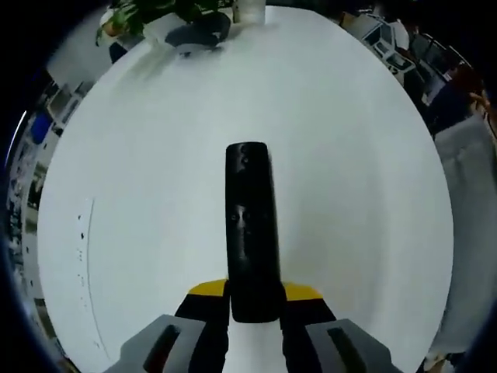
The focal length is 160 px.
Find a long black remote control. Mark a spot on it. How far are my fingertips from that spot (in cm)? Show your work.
Where the fingertips would meet: at (252, 262), depth: about 12.4 cm
Long black remote control: at (256, 287), depth: about 10.2 cm
Ahead = object depth - fingertip depth = 10.2 - 12.4 = -2.2 cm
Right of the fingertips: about 0.3 cm
Down from the fingertips: about 1.1 cm
Total distance = sqrt(ahead^2 + right^2 + down^2) = sqrt((-2.2)^2 + 0.3^2 + 1.1^2) = 2.5 cm
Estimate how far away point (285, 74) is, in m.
0.190
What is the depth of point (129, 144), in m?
0.170
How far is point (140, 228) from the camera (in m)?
0.140
